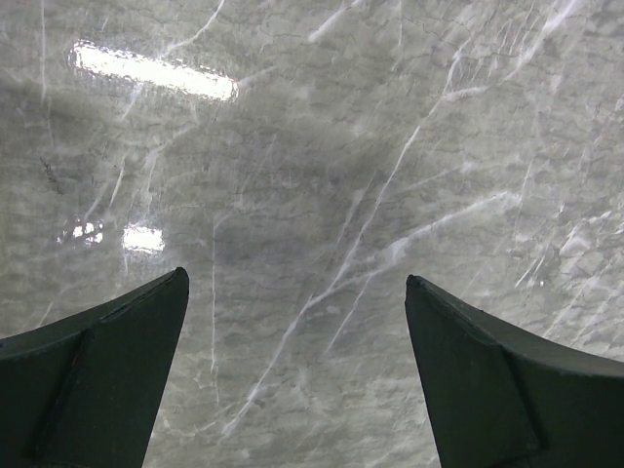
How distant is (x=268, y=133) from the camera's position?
205mm

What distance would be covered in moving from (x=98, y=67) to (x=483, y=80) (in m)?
0.207

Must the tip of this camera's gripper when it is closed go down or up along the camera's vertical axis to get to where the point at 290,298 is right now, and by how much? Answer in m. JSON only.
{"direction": "down", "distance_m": 0.020}

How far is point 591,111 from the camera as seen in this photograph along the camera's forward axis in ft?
0.804

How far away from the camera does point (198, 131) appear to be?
0.197 m

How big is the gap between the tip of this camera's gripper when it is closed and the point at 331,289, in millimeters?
92

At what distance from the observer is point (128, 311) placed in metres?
0.102

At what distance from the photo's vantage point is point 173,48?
0.184 metres

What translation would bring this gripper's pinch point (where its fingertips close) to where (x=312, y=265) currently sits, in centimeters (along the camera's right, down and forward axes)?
(0.7, 0.0, 8.2)

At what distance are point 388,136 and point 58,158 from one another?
0.568 ft

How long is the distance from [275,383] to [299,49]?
0.201 metres

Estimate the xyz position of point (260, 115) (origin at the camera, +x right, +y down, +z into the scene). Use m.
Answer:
(-0.026, -0.064, 0.201)

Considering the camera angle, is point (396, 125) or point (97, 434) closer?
point (97, 434)

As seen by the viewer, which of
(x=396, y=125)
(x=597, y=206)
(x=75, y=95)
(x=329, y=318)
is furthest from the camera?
(x=597, y=206)

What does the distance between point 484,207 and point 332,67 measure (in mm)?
131

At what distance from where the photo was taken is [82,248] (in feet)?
0.655

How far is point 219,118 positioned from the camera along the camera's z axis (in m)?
0.197

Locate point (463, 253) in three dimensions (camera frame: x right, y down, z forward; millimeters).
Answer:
(102, 12, 253)

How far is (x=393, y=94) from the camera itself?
214mm

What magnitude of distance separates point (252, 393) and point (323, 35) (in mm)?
217

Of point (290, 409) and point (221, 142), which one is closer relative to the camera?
point (221, 142)

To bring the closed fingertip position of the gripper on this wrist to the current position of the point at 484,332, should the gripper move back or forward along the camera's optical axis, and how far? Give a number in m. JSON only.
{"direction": "back", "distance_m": 0.061}

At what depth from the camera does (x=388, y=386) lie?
0.885 feet

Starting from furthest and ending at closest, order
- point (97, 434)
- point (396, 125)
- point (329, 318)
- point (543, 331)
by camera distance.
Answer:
point (543, 331) > point (329, 318) > point (396, 125) > point (97, 434)

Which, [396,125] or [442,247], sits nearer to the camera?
[396,125]

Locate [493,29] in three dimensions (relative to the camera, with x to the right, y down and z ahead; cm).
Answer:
(10.5, -11.8, 21.6)

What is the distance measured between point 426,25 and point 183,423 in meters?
0.278
